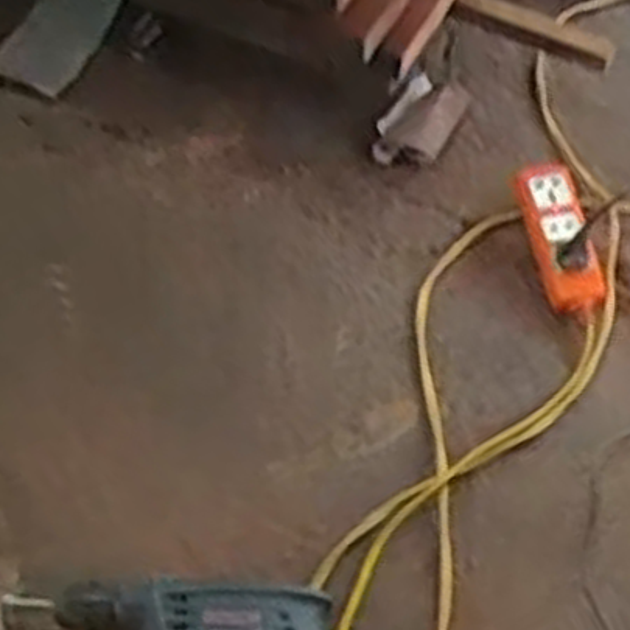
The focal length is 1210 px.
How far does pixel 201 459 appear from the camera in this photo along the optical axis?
110.3 cm

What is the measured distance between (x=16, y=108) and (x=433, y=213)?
493 millimetres

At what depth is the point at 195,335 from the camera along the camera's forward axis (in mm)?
1185

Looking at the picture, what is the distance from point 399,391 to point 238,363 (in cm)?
15.8

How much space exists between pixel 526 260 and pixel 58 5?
0.62m

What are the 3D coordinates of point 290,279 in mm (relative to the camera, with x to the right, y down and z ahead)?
(-25, -36, 1216)

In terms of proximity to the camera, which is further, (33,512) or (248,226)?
(248,226)

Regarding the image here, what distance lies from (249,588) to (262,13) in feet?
1.90

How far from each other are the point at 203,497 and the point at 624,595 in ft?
1.22

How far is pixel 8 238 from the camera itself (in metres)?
1.24

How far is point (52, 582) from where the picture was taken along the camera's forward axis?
1019mm

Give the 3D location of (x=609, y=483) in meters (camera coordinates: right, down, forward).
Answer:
(0.263, 0.150, 1.078)

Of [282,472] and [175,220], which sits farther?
[175,220]

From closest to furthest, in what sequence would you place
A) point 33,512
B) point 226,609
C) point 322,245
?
1. point 226,609
2. point 33,512
3. point 322,245

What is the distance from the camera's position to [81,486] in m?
1.08

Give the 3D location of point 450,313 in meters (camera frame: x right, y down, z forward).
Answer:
(0.132, -0.002, 1.173)

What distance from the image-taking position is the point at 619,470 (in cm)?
108.5

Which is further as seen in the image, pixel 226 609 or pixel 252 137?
pixel 252 137

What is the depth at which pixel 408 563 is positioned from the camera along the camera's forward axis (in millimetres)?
1028

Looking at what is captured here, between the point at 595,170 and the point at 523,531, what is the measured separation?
1.330 feet

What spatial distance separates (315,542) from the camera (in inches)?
40.67

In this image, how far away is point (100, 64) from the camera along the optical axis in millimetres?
1374

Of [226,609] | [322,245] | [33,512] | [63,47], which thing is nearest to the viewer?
[226,609]
